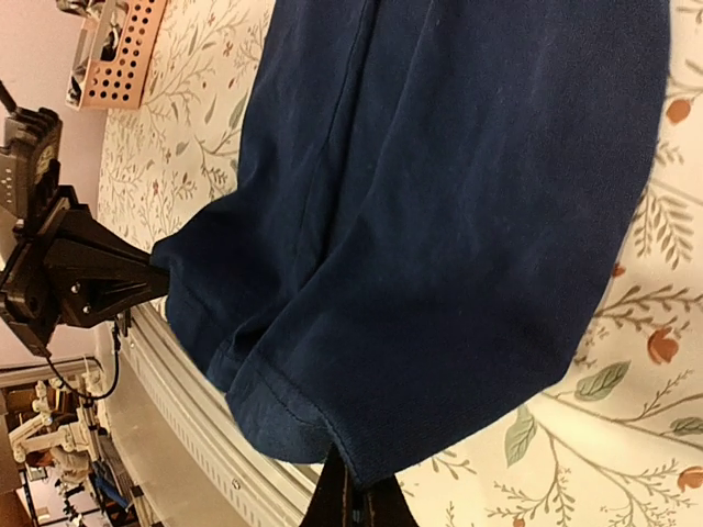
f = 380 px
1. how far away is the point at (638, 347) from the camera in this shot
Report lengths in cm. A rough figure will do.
10
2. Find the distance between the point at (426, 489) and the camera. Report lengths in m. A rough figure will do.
0.16
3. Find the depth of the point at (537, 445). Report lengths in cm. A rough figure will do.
13
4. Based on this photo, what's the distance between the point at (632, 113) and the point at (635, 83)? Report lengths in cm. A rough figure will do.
1
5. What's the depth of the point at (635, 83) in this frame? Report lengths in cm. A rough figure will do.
9
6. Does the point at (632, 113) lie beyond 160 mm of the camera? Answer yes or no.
No.
